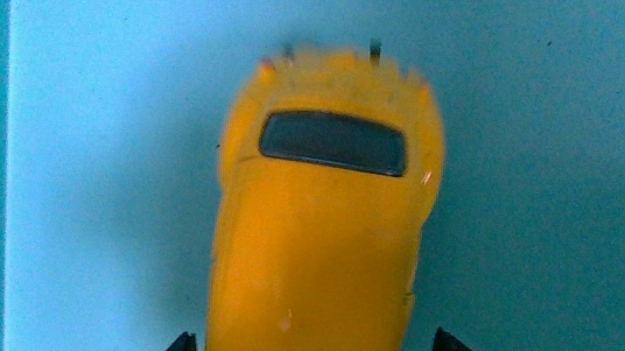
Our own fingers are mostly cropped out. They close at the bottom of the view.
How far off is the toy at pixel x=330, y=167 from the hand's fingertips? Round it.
0.04 meters
